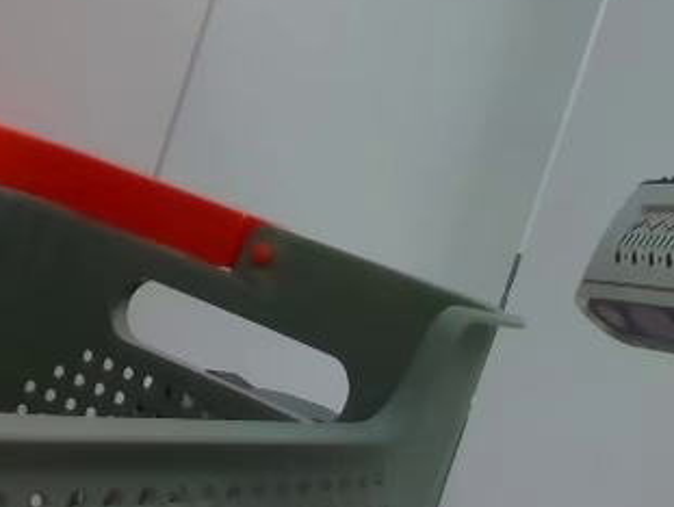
* **real distance the point at 85,148 to the point at 254,341:** 22 cm
* **camera-to-point at 527,150 distance:** 96 cm
* **estimated 3D distance, the point at 291,256 to the point at 343,61:** 28 cm
* **larger camera distance the point at 343,61 or the point at 549,109:** the point at 549,109
* **farther item, the point at 291,256 vs the point at 144,328:** the point at 144,328
